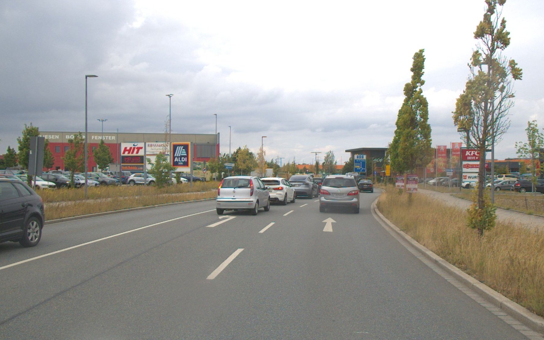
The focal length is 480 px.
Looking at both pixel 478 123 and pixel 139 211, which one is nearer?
pixel 478 123

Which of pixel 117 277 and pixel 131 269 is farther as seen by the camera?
pixel 131 269

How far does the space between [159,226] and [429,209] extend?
10789 millimetres

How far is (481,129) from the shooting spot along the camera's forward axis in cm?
1073

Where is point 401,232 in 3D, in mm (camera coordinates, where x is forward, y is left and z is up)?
(12878, -3454, -1597)

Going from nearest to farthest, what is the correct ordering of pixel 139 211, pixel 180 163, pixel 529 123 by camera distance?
1. pixel 139 211
2. pixel 529 123
3. pixel 180 163

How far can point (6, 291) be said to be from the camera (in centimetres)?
635

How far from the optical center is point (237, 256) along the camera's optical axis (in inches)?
360

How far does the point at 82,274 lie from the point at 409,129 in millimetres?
18347

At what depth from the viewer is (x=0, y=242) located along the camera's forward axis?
932 cm

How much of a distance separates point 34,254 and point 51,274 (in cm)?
244

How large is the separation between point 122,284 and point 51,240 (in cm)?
527

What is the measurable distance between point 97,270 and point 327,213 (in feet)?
45.1

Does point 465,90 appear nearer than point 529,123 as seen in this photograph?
Yes

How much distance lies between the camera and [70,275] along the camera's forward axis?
7.29 metres

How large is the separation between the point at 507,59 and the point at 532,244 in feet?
13.4

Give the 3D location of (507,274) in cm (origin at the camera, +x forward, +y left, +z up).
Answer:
(679, -333, -141)

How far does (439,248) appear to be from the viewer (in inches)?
380

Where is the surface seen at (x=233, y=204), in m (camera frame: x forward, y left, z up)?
(18.57, 1.48, -1.27)

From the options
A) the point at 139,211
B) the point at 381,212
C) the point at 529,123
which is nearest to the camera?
the point at 381,212

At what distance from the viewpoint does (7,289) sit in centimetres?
645

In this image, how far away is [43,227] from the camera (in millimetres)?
10794

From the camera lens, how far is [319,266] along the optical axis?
27.1 feet
